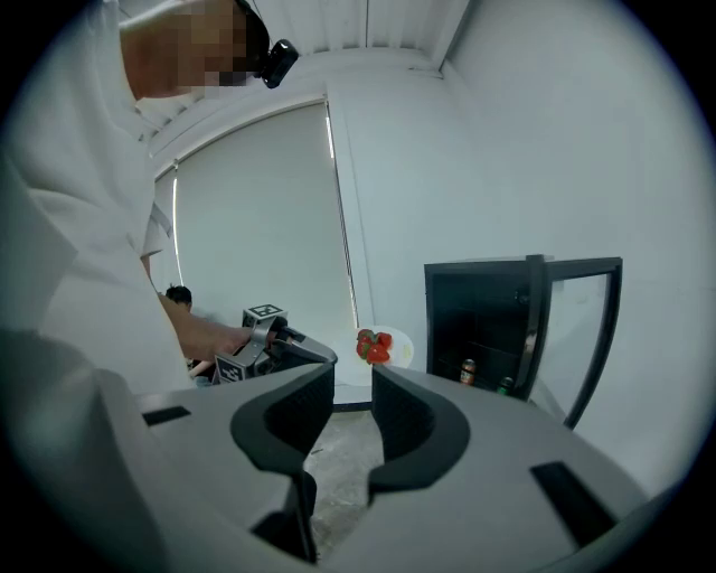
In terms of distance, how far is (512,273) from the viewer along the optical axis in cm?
33.8

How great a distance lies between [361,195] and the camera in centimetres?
97.3

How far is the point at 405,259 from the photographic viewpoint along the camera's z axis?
1.005m

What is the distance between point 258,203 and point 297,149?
485mm

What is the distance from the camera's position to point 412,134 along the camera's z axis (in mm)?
902

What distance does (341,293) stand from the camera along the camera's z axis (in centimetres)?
112.0

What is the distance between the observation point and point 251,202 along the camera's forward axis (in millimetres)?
1064

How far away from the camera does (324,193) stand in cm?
103.9

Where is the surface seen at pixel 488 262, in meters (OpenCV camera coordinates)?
(0.362, -0.060, 0.401)

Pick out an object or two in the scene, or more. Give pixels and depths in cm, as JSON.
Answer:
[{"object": "fridge", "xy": [481, 325], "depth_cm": 64.9}, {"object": "plate", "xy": [398, 350], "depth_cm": 27.1}]

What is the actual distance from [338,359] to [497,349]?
2.320 ft

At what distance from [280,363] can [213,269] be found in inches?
55.29

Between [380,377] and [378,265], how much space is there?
945 millimetres

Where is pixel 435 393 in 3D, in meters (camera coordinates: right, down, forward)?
(0.037, 0.052, 0.067)

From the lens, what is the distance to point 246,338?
0.777 ft
